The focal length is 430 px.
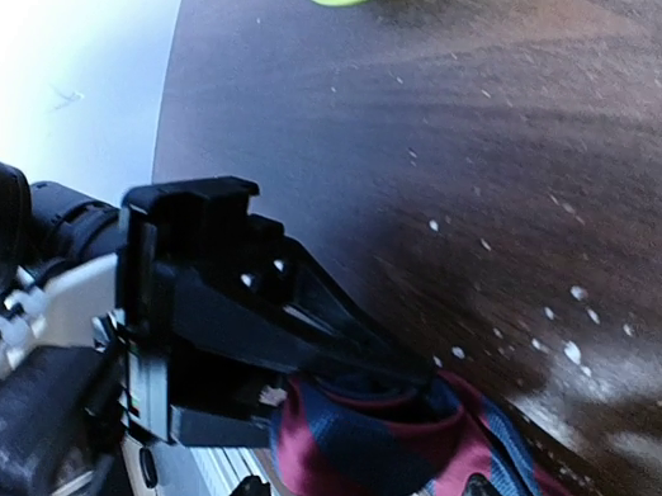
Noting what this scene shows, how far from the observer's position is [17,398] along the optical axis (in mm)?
69

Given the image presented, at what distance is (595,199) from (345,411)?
0.267ft

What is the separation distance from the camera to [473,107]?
12.3cm

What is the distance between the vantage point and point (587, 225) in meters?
0.093

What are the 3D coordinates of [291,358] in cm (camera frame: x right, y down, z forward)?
(-1.1, 3.1, 11.9)

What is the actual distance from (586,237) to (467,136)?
5.0 centimetres

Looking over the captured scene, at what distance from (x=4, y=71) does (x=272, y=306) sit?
0.671m

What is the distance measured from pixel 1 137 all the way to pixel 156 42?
11.27 inches

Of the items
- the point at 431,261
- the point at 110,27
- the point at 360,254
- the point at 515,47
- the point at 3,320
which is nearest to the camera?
the point at 3,320

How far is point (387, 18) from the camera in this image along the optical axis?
15.7 cm

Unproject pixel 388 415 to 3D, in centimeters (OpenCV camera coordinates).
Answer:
(1.5, 4.5, 11.0)

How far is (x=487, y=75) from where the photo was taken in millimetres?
118

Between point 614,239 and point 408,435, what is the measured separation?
7.1cm

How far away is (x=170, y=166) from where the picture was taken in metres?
0.493

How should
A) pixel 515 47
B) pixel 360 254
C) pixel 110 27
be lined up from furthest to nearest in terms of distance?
pixel 110 27 → pixel 360 254 → pixel 515 47

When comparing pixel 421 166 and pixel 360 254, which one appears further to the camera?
pixel 360 254

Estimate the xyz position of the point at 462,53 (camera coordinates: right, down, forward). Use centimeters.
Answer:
(4.2, -6.3, 12.6)

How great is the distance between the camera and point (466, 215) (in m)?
0.127

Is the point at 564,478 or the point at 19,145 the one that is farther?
the point at 19,145

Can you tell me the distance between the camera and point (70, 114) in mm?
565

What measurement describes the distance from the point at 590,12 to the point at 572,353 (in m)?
0.090

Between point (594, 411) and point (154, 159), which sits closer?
point (594, 411)

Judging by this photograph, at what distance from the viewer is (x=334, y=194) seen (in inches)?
7.43
